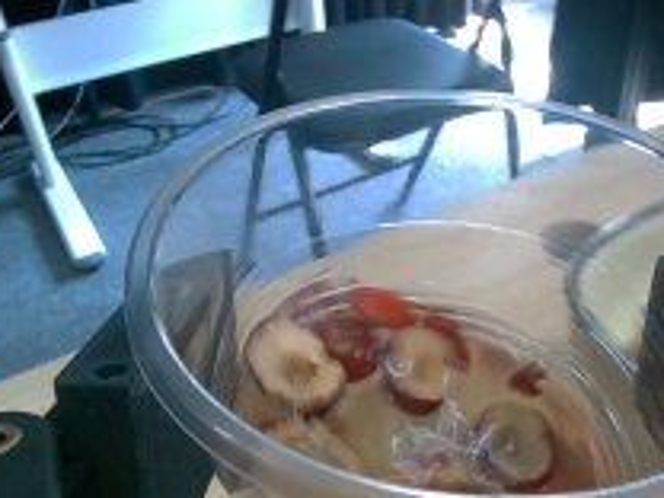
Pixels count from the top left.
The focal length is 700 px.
the spot at pixel <416, 7> ↔ the spot at pixel <365, 237> distance (meters): 2.30
depth gap the spot at pixel <90, 110> vs the spot at pixel <365, 237> (meters): 1.83
the spot at pixel <387, 20> or the spot at pixel <416, 7> farther away: spot at pixel <416, 7>
depth reading for the spot at pixel <20, 346> (meters): 1.32
point-to-point distance the spot at pixel <387, 20>–the spot at pixel <215, 97> (meters): 0.92
the spot at pixel <142, 368> or the spot at pixel <215, 97> in front: spot at pixel <142, 368>
